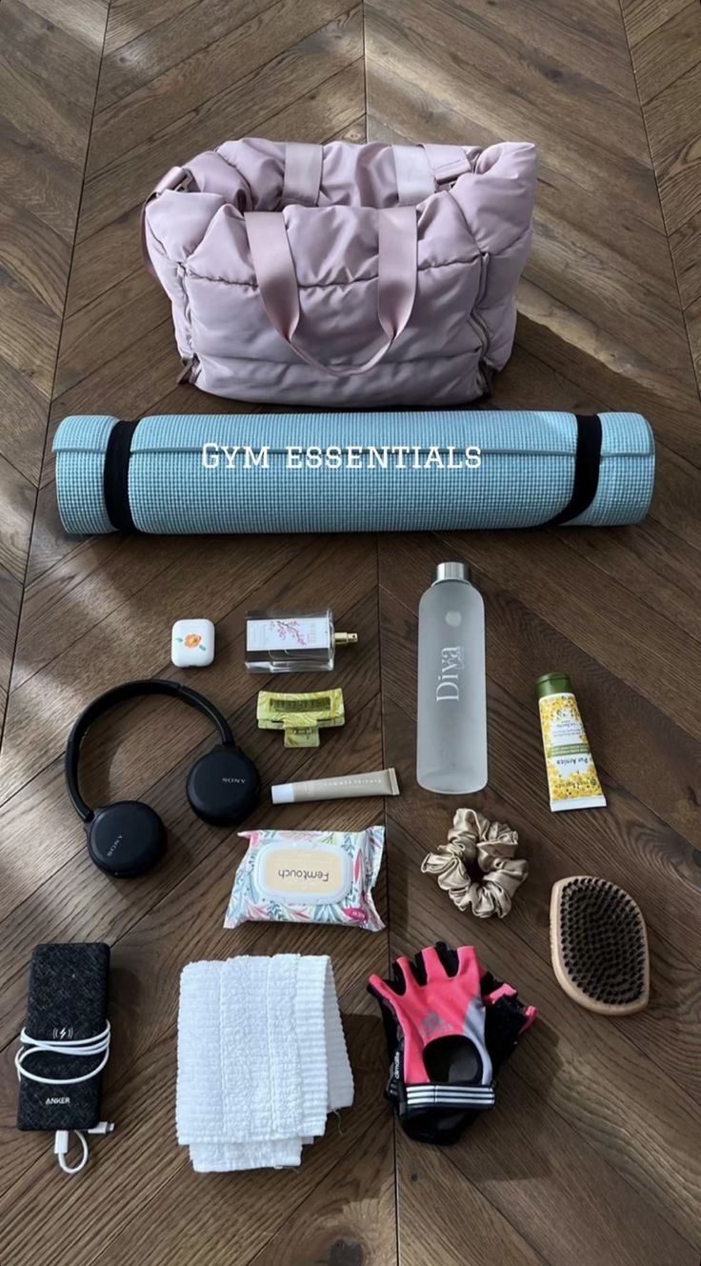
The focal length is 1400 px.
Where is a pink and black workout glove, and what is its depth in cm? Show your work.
Location: (447, 1038)
Edge pixels: (437, 1142), (451, 950)
Size in pixels = sqrt((451 - 437)^2 + (1142 - 950)^2) = 193 px
Real size: about 17.5 cm
Distance = focal length * real size / size in pixels = 1400 * 17.5 / 193 = 126.9 cm
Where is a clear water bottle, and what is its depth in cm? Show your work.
Location: (451, 684)
Edge pixels: (451, 562), (451, 793)
Size in pixels = 793 - 562 = 231 px
Real size: about 23.6 cm
Distance = focal length * real size / size in pixels = 1400 * 23.6 / 231 = 143.0 cm
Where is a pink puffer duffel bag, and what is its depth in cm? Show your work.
Location: (345, 268)
Edge pixels: (154, 271), (523, 264)
Size in pixels = sqrt((523 - 154)^2 + (271 - 264)^2) = 369 px
Real size: about 39.0 cm
Distance = focal length * real size / size in pixels = 1400 * 39.0 / 369 = 148.0 cm
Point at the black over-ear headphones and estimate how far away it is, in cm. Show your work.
Location: (139, 823)
Edge pixels: (89, 835), (233, 737)
Size in pixels = sqrt((233 - 89)^2 + (835 - 737)^2) = 174 px
Real size: about 17.1 cm
Distance = focal length * real size / size in pixels = 1400 * 17.1 / 174 = 137.6 cm
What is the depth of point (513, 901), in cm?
136.1
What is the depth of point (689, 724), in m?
1.45
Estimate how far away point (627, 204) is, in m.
1.76
